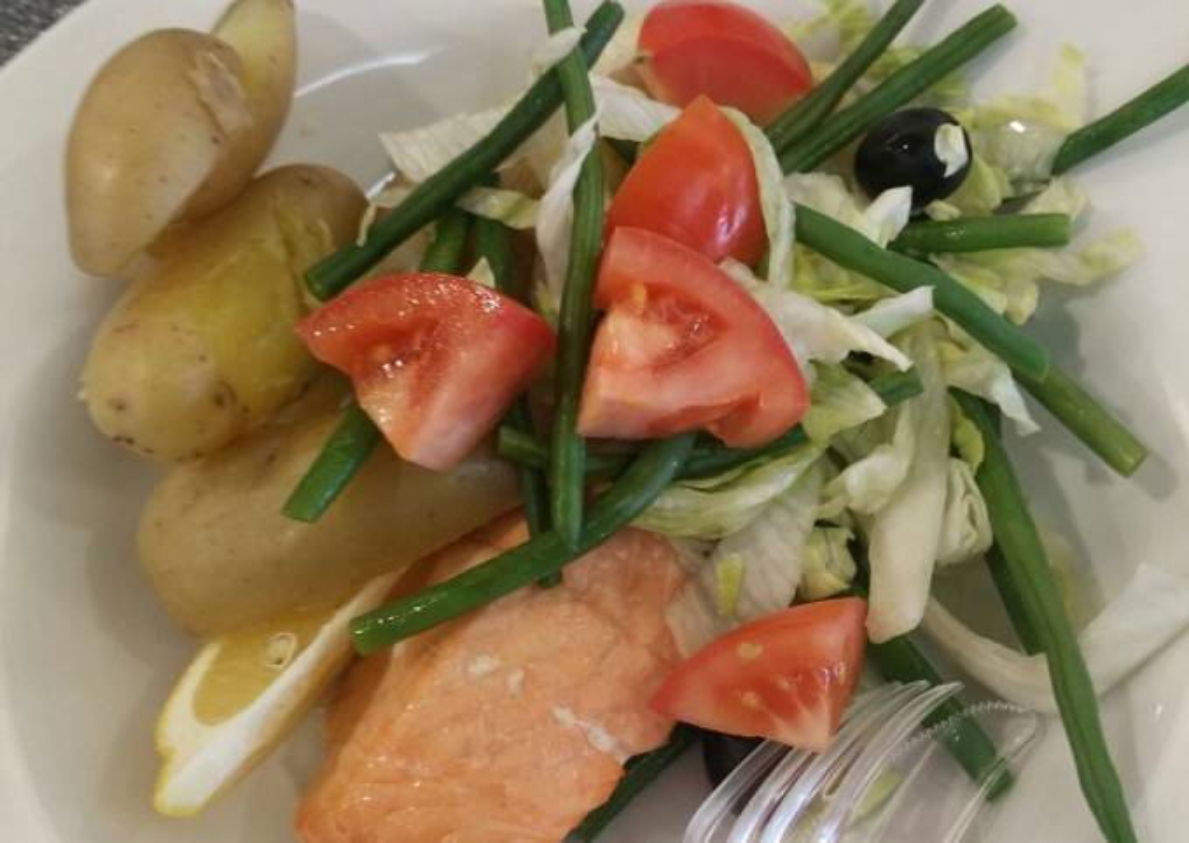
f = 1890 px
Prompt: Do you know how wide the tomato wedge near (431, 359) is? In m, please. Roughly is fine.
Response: 0.03 metres wide.

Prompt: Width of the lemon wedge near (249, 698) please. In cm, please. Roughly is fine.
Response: Somewhere near 2 centimetres.

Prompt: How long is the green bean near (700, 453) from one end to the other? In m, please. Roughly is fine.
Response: Maybe 0.08 metres.

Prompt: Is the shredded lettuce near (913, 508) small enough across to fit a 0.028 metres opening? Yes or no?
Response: Yes

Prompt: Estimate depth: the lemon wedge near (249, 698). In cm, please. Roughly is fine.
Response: Roughly 36 centimetres.

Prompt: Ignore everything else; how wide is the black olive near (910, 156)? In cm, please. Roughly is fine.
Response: 2 centimetres, roughly.

